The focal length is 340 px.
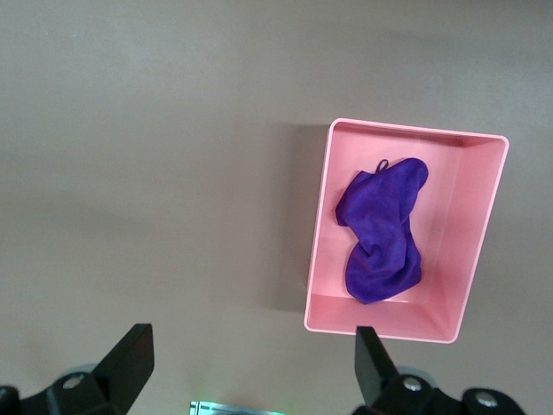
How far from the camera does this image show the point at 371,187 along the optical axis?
550mm

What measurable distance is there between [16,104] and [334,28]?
1.703 ft

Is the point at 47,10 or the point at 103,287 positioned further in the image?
the point at 103,287

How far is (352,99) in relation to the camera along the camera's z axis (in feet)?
1.771

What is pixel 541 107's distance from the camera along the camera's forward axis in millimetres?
533

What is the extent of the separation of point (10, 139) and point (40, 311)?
322 mm

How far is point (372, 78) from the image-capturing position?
531mm

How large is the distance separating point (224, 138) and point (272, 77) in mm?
122

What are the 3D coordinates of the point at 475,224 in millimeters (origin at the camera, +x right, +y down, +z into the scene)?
(297, 25, 505)

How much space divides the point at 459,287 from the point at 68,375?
553 mm

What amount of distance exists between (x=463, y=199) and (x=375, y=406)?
529 mm

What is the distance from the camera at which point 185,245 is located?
60.9 cm

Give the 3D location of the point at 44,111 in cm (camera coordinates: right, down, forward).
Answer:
(-37.6, -15.6, 55.7)

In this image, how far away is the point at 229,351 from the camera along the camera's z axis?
2.179 ft

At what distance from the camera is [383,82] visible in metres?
0.532

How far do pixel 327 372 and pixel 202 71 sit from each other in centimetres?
59.4

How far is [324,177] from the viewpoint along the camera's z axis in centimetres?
47.6

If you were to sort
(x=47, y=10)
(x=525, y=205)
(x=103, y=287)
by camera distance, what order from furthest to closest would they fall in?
(x=103, y=287) → (x=525, y=205) → (x=47, y=10)

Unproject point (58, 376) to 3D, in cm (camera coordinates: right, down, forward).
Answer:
(-44.0, 34.0, 69.0)

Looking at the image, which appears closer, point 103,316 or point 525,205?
point 525,205

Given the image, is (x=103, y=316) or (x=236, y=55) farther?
(x=103, y=316)

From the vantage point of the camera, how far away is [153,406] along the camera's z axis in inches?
27.66

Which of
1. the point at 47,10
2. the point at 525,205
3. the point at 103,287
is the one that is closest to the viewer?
the point at 47,10
